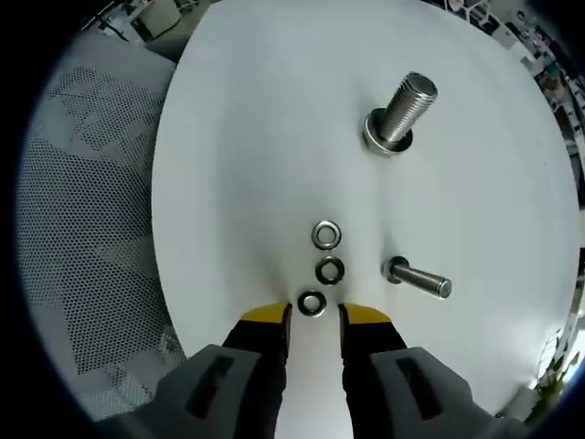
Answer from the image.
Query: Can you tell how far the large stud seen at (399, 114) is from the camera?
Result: around 3.5 inches
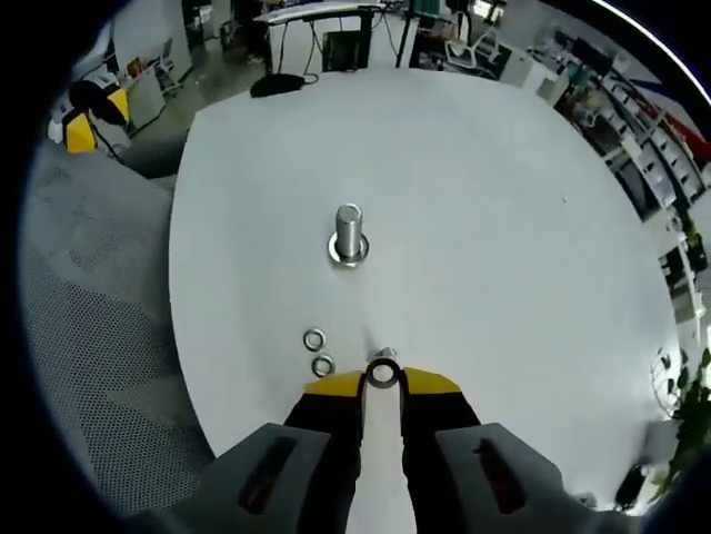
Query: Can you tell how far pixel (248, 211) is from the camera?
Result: around 9.1 inches
